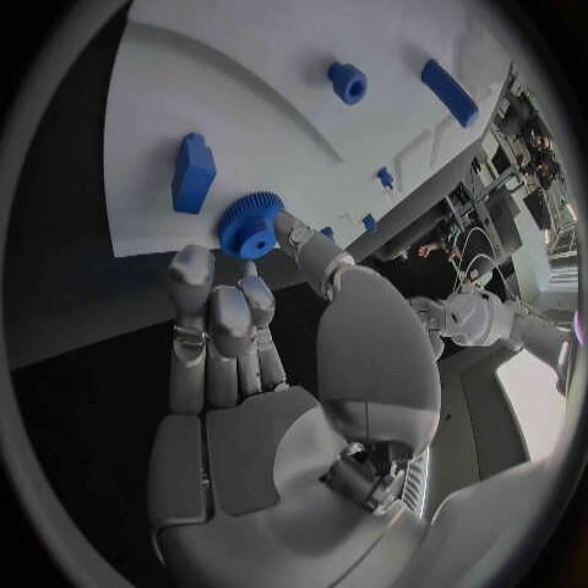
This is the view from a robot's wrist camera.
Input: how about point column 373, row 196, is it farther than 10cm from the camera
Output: yep
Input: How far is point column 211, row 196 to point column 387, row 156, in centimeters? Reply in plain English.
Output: It comes to 17.1cm.
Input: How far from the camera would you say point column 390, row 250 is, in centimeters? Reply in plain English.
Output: 136.1cm, roughly.
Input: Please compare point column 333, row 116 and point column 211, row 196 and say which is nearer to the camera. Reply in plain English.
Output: Point column 333, row 116 is in front.
